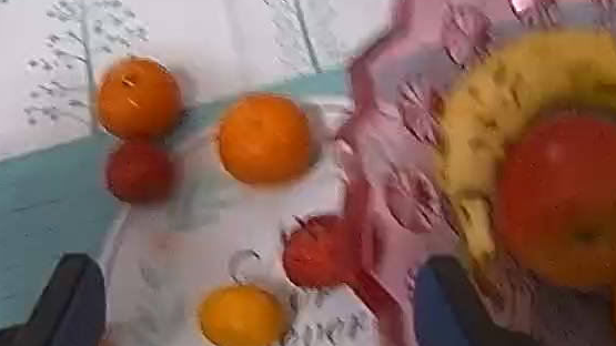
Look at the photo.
If the yellow fruit at (240, 316) is tapped gently on its left side as the camera sees it, so it shifts a bit, are the small orange at (141, 95) and the yellow fruit at (240, 316) closer together or further apart afterwards?
A) closer together B) further apart
Answer: B
Is the list [the small orange at (141, 95), the yellow fruit at (240, 316)] already sorted by image x from largest to smallest, with x growing rightward?
A) no B) yes
Answer: A
